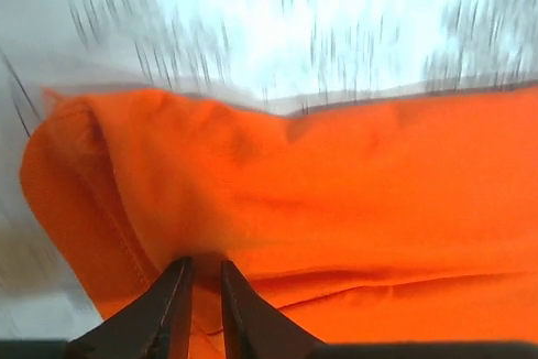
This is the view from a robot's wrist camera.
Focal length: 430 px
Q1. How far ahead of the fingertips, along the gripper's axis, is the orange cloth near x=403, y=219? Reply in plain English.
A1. 1.4 centimeters more.

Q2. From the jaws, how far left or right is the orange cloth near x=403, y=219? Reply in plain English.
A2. Looks like 7.0 centimeters right.

